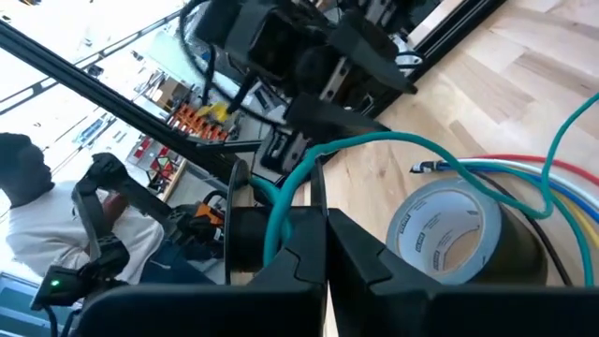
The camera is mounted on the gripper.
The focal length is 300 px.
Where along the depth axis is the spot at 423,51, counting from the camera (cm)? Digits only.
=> 56.7
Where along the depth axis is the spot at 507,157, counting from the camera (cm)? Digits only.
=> 32.3
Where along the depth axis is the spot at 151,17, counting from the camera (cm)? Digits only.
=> 461.5
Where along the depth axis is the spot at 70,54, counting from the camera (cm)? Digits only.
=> 367.7
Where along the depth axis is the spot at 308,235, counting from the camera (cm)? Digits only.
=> 7.7
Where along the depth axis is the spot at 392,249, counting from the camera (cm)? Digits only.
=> 28.5
